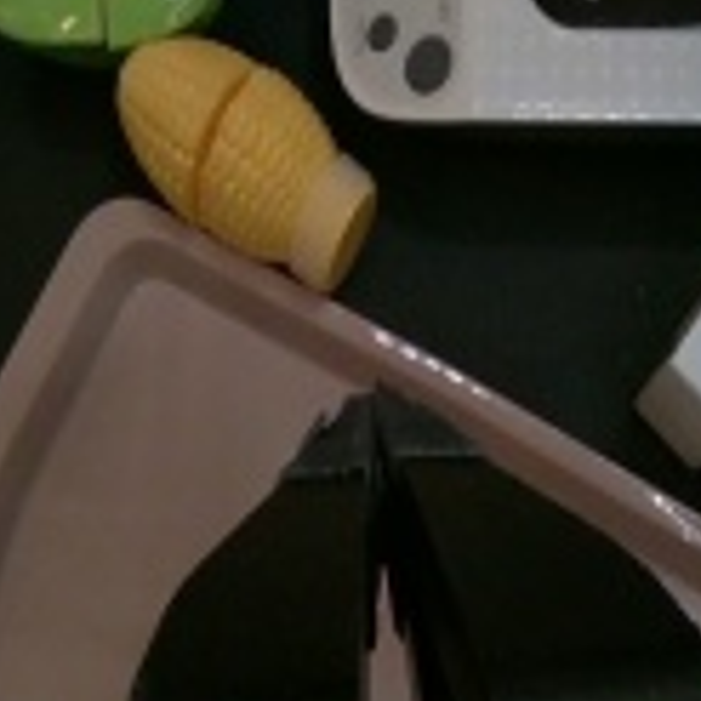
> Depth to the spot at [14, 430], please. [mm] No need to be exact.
around 247 mm
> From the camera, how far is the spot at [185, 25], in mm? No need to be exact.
around 257 mm
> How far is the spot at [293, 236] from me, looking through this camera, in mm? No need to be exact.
around 241 mm
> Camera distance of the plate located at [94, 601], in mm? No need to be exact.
around 244 mm
